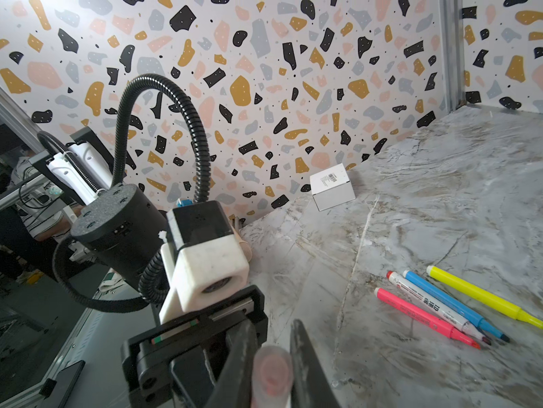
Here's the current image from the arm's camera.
<question>How far does the camera sit from the surface at <47, 158> in centimetres? Answer in JSON.</question>
<answer>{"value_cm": 32.4}</answer>
<question>Estimate depth: the yellow pen seen at <487, 298>. Give it in centimetres. Answer in JSON.</question>
<answer>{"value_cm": 27.8}</answer>
<question>Depth estimate for the white-barrelled pen seen at <434, 305>, please. Give it in centimetres. Answer in JSON.</question>
<answer>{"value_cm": 29.6}</answer>
<question>If I'm looking through this camera, how far away is the surface at <305, 343> in centimetres? Answer in JSON.</question>
<answer>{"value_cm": 7.2}</answer>
<question>Give me the direct distance from the surface at <47, 158> to the white-barrelled pen seen at <434, 305>. Give it in centimetres. Answer in JSON.</question>
<answer>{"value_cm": 56.1}</answer>
<question>Along the viewing direction, how far away is the surface at <148, 285> in centimetres? Answer in JSON.</question>
<answer>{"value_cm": 16.4}</answer>
<question>What's the distance to the surface at <467, 94> from the camera position in centimetres? Answer in JSON.</question>
<answer>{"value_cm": 62.7}</answer>
<question>Need depth of the surface at <338, 305> from the camera. Give it in centimetres. Answer in JSON.</question>
<answer>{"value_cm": 37.0}</answer>
